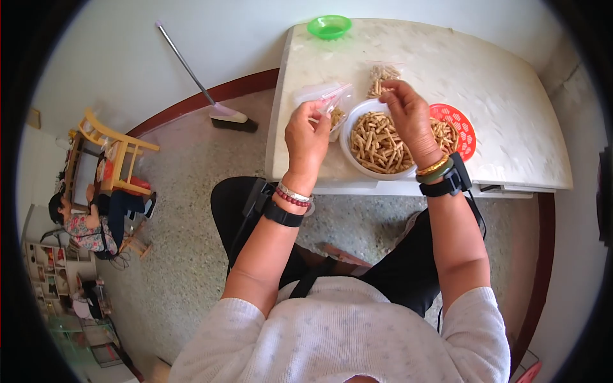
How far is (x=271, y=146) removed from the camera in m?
0.524

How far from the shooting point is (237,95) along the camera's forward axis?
1.126 m

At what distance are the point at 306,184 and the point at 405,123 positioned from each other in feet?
0.575

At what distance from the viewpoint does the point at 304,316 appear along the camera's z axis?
0.733 ft

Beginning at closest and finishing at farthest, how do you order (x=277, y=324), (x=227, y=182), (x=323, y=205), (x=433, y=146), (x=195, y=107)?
1. (x=277, y=324)
2. (x=433, y=146)
3. (x=227, y=182)
4. (x=323, y=205)
5. (x=195, y=107)

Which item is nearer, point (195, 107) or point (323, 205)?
point (323, 205)

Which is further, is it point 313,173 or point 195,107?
point 195,107

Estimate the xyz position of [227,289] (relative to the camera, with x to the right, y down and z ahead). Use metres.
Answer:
(-0.133, 0.143, 0.258)

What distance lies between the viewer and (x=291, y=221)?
0.303m

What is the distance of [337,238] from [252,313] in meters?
0.693

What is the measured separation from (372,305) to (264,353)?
17.5cm

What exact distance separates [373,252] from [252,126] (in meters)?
0.921

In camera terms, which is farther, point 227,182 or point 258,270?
point 227,182

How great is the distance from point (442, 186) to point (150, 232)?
6.081ft

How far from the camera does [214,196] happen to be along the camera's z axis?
456 millimetres

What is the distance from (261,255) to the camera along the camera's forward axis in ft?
0.946

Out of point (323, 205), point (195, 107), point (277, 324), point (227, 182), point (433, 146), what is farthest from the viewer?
point (195, 107)

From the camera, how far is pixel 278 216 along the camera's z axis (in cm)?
29.0

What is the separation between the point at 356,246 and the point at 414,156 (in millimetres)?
660

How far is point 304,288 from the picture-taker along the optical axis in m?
0.350

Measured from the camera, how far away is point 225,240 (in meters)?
0.449

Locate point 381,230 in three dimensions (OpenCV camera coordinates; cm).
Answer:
(30.8, 15.5, 85.1)

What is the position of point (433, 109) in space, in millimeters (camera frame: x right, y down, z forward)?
(313, -230, 410)
